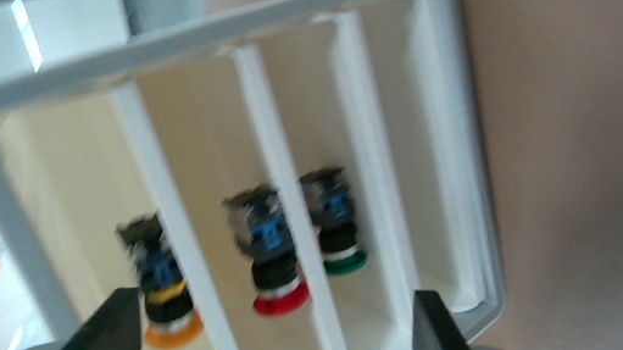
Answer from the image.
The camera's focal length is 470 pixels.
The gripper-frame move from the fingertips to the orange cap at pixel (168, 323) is 0.069 m left, 0.055 m down and 0.104 m forward.
